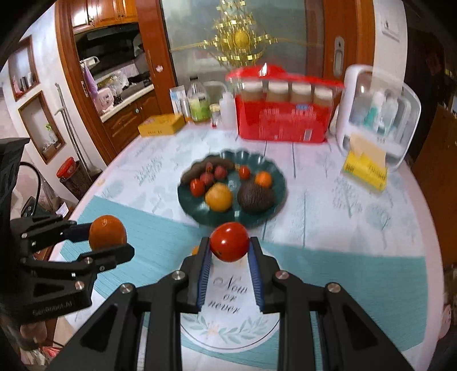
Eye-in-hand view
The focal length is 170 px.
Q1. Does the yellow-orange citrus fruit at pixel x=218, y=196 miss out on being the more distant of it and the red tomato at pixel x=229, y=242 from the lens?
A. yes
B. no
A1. B

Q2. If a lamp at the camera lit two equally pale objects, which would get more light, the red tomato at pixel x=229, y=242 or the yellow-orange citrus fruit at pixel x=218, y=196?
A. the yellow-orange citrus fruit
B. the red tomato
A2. B

